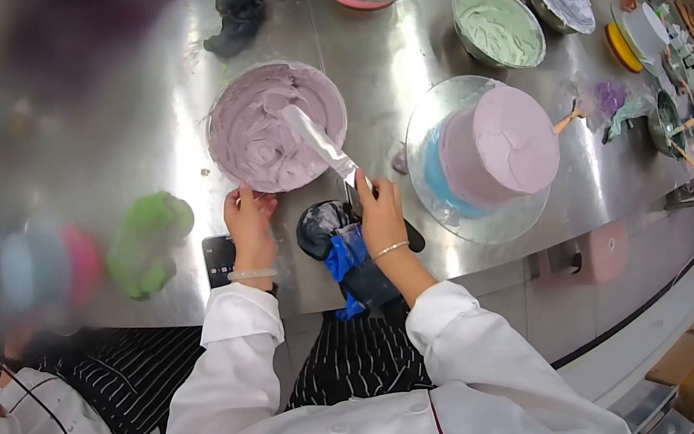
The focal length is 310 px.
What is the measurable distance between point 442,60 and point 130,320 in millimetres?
934

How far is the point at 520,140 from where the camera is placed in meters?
0.38

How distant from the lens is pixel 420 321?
392 millimetres

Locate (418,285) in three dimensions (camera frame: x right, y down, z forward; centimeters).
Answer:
(10.1, 9.6, 42.4)

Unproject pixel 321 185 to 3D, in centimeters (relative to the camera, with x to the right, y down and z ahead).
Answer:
(-4.7, -5.8, 58.4)

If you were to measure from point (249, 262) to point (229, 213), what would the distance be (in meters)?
0.08

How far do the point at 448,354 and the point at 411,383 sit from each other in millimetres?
145

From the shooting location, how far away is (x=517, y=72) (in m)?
0.62

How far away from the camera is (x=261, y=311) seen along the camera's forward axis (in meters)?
0.37

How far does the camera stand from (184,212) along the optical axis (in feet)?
1.76

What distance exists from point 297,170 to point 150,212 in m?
0.32

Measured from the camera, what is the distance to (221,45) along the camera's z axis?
20.62 inches

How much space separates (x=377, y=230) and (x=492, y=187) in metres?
0.21

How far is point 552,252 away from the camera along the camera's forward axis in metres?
1.27

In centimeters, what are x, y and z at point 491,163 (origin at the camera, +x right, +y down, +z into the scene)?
(19.1, -6.7, 37.5)

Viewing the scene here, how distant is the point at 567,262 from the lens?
4.537ft

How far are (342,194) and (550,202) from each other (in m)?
0.46

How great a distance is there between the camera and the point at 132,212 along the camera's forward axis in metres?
0.52
